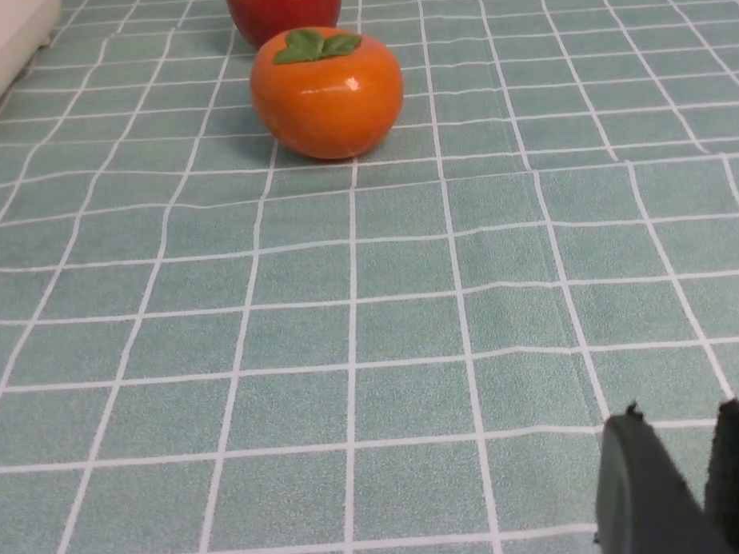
* **distance the surface at (81,142) to the surface at (325,124):** 174 mm.
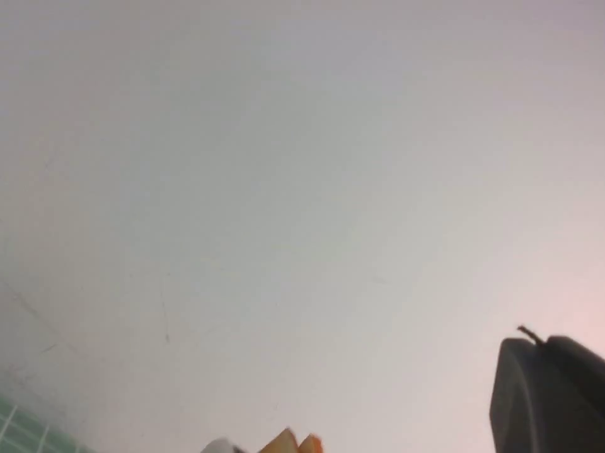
* **distance the surface at (140,238) to the surface at (35,127):** 180 mm.
